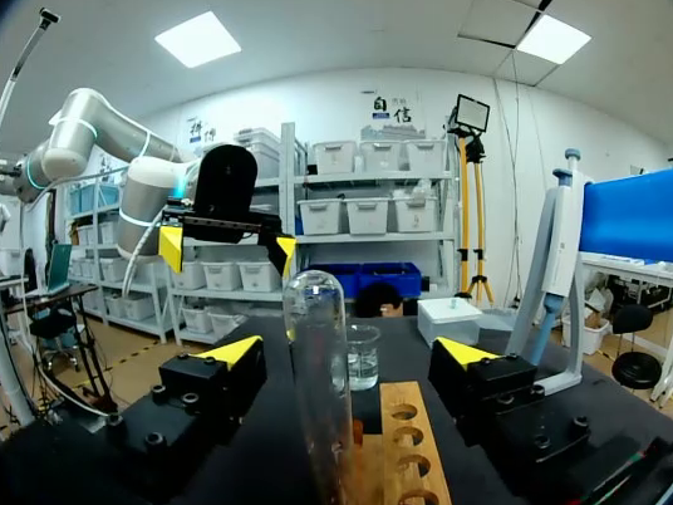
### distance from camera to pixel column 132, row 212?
0.32 metres

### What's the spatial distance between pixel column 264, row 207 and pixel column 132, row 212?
1.59 metres

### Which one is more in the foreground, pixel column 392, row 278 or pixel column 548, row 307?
pixel column 548, row 307

